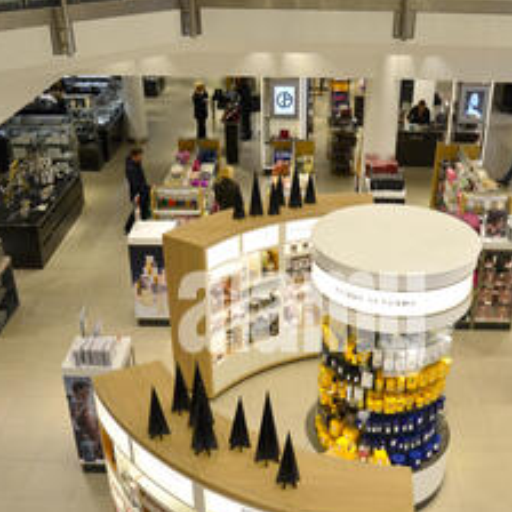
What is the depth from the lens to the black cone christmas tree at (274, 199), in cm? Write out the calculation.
Edges: (277, 178), (275, 215)
Real size across the line of sight ≈ 44.3 cm
Apparent size = √((277 − 275)² + (215 − 178)²) = 37 px
Focal length ≈ 700 px
Distance from the camera = focal length × real size / apparent size = 700 × 44.3 / 37 = 838.1 cm
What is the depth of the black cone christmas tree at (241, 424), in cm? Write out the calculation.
Edges: (238, 397), (247, 449)
Real size across the line of sight ≈ 37.0 cm
Apparent size = √((247 − 238)² + (449 − 397)²) = 53 px
Distance from the camera = focal length × real size / apparent size = 700 × 37.0 / 53 = 488.7 cm
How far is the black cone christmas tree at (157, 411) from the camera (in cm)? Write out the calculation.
Edges: (151, 389), (166, 436)
Real size across the line of sight ≈ 35.6 cm
Apparent size = √((166 − 151)² + (436 − 389)²) = 49 px
Distance from the camera = focal length × real size / apparent size = 700 × 35.6 / 49 = 508.6 cm
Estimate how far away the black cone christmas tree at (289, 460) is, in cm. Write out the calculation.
Edges: (290, 434), (281, 486)
Real size across the line of sight ≈ 35.3 cm
Apparent size = √((290 − 281)² + (486 − 434)²) = 53 px
Distance from the camera = focal length × real size / apparent size = 700 × 35.3 / 53 = 466.2 cm
